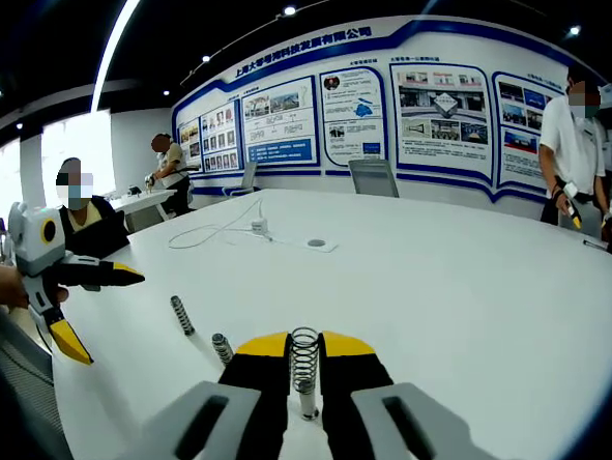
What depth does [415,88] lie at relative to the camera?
4.980 ft

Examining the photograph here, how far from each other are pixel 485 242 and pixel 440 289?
29.0 centimetres

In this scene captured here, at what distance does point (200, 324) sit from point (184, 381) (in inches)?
3.88

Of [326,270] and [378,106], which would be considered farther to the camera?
[378,106]

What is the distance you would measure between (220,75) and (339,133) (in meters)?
2.359

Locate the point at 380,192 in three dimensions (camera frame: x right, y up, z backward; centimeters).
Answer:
(53.7, 27.2, -149.0)

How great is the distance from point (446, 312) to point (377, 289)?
0.117m

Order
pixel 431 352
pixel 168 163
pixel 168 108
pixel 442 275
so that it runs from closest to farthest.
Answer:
pixel 431 352 < pixel 442 275 < pixel 168 163 < pixel 168 108

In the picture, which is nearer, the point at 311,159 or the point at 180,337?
the point at 180,337

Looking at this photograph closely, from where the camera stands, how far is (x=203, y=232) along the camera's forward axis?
63.2cm

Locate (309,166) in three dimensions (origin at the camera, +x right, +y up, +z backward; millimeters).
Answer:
(36, 741, -2459)

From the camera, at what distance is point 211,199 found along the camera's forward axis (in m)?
3.793

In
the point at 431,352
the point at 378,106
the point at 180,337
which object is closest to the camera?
the point at 431,352

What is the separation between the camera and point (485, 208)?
5.079 ft

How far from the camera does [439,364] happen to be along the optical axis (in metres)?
0.170

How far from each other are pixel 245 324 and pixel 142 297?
225mm

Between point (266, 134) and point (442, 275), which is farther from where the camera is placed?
point (266, 134)

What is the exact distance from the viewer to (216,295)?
1.067 ft

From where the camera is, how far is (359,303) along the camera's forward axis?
0.295 meters

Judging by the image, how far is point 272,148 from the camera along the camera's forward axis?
8.670 feet

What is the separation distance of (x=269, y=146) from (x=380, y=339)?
109.15 inches

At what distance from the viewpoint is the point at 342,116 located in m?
2.024

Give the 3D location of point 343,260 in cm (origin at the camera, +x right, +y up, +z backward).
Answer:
(7.3, -6.0, -42.0)
